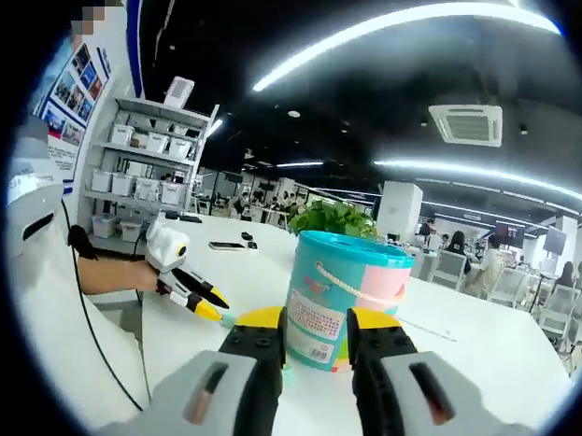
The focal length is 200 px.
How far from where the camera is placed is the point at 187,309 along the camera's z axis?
322 mm

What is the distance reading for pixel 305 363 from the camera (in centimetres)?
24.9

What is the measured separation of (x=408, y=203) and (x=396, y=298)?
227.21 inches

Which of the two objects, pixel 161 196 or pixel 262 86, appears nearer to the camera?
pixel 161 196

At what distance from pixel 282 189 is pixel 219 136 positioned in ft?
8.738

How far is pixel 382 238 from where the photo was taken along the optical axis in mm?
2927

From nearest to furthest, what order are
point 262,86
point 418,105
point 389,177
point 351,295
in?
point 351,295
point 418,105
point 262,86
point 389,177

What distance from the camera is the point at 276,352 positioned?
6.4 cm

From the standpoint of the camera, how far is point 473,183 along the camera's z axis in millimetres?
3423

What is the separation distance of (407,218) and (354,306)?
5712 millimetres

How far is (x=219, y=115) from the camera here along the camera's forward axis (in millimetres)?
3985

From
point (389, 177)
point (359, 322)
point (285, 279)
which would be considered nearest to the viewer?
point (359, 322)

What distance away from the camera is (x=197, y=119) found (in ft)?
6.428

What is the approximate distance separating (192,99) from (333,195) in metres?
4.749

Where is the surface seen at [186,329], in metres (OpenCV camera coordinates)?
(-0.186, 0.189, 0.264)

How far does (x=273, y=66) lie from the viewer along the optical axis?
2.112 metres

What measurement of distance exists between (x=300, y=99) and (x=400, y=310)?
3.270 m

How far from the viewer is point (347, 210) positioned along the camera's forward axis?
2.457ft

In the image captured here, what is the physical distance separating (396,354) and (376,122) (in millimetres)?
3482

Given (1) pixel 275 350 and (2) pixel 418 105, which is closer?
(1) pixel 275 350

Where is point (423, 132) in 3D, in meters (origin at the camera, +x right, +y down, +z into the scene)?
(2.121, -1.429, 2.426)

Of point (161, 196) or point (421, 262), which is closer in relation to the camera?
point (161, 196)

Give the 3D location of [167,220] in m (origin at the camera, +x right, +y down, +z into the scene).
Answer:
(-0.784, 0.015, 1.063)
